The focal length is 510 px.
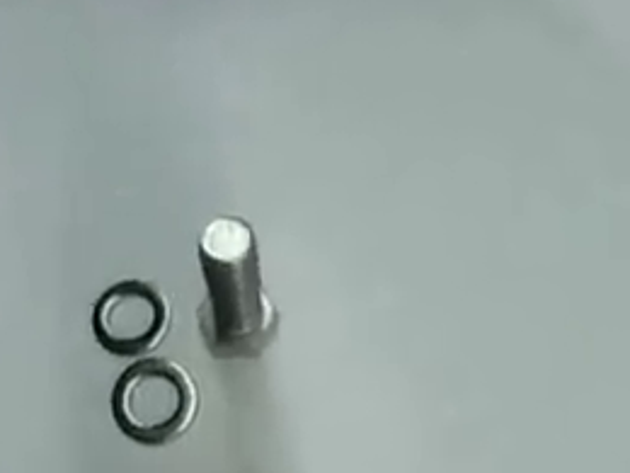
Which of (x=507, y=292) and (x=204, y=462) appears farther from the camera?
(x=507, y=292)

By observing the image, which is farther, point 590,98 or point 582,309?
point 590,98

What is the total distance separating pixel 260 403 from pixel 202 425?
2.6cm

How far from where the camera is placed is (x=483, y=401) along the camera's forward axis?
211mm

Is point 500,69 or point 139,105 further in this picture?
point 500,69

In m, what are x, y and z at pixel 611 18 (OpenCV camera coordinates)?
(0.307, -0.240, 0.433)

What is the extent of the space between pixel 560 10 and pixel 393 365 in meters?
0.396

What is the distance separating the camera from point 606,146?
0.314m

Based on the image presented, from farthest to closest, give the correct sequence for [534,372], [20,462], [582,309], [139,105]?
[139,105], [582,309], [534,372], [20,462]

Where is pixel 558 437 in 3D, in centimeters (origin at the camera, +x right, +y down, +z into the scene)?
(11.5, 8.5, 20.4)

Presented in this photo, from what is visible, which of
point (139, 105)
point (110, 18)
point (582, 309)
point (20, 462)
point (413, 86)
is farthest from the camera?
point (110, 18)

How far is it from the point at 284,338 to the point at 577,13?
0.432m

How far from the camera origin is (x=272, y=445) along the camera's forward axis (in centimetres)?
19.3

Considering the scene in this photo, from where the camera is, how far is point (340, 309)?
0.228 m

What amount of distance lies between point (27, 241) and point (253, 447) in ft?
0.516

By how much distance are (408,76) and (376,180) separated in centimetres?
9.7

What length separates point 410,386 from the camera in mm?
211

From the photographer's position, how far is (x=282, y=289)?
0.231 metres

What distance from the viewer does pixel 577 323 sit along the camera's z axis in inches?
9.31

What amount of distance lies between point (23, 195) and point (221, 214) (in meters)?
0.116

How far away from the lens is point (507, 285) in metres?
0.244

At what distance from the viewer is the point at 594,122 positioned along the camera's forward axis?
0.326 meters

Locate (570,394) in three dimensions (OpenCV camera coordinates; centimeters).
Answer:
(12.5, 6.8, 21.6)
